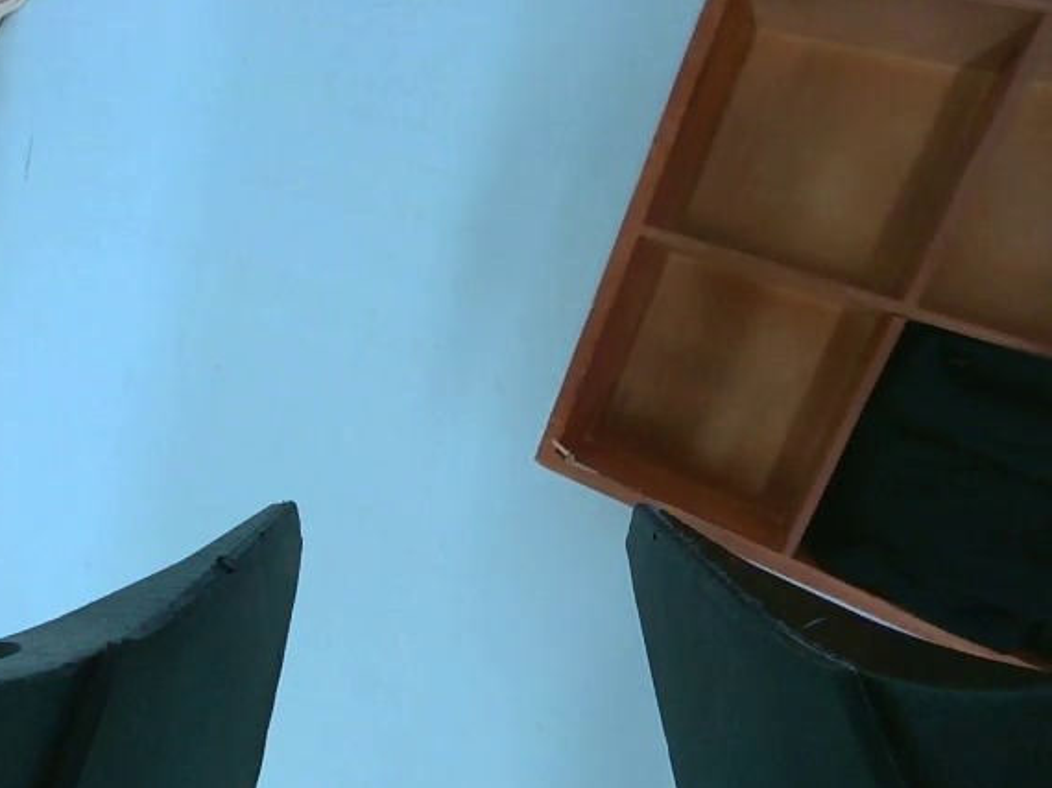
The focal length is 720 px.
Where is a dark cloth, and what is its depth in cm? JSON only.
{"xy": [942, 473], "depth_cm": 21.6}
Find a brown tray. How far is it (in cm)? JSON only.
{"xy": [609, 353], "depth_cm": 26.8}
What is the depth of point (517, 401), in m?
0.317
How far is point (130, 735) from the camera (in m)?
0.074
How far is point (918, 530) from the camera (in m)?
0.220
